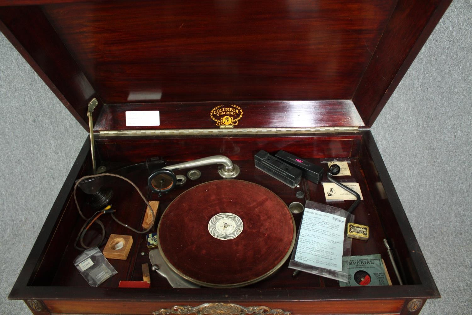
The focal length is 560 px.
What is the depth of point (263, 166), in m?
1.377
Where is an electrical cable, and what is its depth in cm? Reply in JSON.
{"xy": [103, 211], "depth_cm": 127.0}
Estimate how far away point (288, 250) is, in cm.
116.9
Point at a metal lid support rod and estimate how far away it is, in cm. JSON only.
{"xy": [90, 129], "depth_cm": 133.3}
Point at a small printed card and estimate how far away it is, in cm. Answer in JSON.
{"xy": [340, 192], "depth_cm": 132.2}
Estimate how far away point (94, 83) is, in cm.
133.7
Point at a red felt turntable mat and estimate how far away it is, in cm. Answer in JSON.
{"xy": [226, 253], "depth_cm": 116.9}
